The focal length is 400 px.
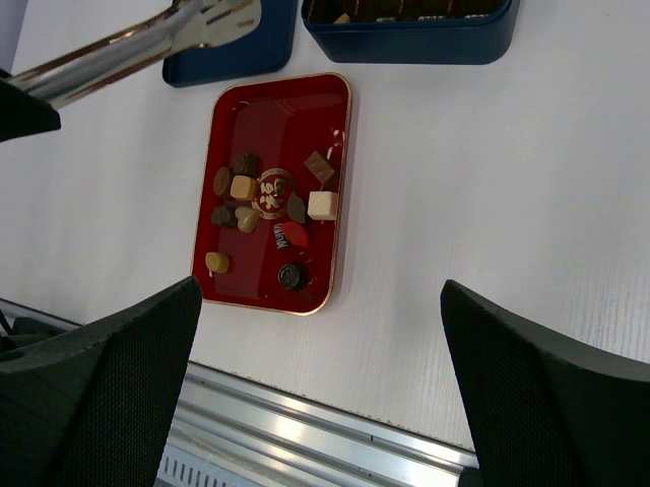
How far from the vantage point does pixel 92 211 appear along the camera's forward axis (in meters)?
0.54

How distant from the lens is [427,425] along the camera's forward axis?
330mm

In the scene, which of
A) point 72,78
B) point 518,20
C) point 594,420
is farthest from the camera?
point 518,20

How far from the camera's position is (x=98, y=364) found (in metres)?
0.08

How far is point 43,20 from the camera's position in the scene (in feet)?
2.15

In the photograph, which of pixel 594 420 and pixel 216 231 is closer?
pixel 594 420

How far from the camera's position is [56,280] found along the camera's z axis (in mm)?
549

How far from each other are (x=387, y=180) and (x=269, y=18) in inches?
9.80

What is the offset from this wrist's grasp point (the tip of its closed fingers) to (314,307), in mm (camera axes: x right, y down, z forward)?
(-8, 42, 217)

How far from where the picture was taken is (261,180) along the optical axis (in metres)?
0.43

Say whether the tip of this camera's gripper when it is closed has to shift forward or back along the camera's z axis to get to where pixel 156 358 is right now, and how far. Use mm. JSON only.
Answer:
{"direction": "back", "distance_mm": 37}

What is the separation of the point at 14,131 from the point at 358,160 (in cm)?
26.6

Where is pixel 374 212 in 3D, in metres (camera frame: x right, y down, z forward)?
(0.045, -0.028, 0.374)

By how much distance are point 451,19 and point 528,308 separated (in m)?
0.24

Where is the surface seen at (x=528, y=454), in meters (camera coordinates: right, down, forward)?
(0.044, 0.046, 0.086)

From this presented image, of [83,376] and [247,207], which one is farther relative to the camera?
[247,207]

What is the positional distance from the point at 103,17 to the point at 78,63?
1.451 feet

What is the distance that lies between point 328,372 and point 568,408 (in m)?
0.32

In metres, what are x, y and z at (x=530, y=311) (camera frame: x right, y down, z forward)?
(0.160, 0.054, 0.310)

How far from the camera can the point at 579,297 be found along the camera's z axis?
298 mm

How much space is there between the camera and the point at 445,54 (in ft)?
1.15

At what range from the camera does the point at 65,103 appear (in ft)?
0.85

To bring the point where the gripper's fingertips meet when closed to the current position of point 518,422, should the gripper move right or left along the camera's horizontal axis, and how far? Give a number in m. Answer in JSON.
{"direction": "right", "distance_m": 0.047}

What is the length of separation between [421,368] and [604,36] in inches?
12.16

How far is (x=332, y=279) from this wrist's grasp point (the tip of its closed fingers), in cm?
21.5

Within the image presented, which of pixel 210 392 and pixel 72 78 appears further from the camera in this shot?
pixel 210 392

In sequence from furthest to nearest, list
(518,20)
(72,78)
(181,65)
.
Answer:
(181,65) → (518,20) → (72,78)
